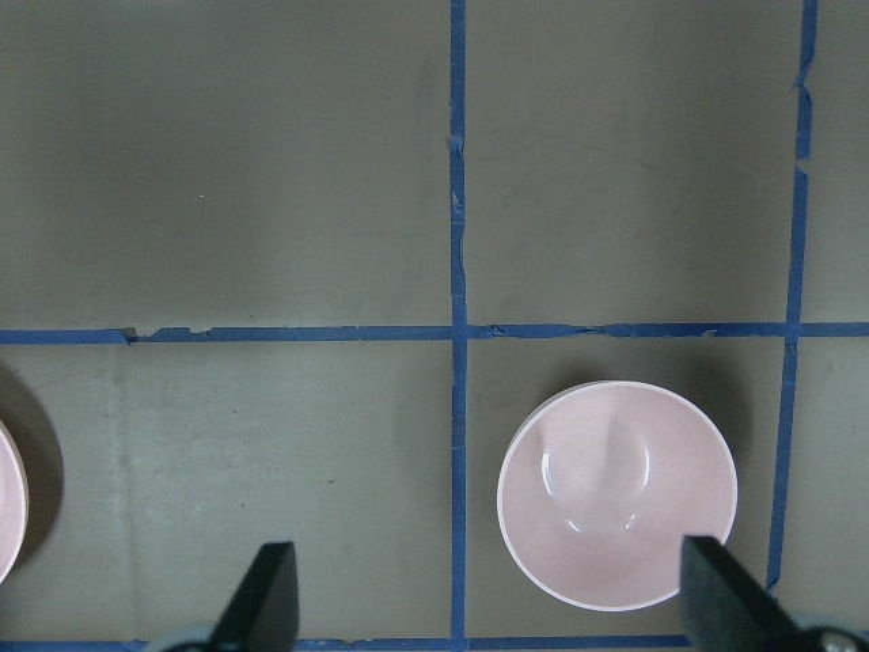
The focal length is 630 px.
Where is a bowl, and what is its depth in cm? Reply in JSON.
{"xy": [619, 492], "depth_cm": 45.6}
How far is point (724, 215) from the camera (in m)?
0.433
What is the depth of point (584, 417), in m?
0.446
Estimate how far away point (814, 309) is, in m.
0.442
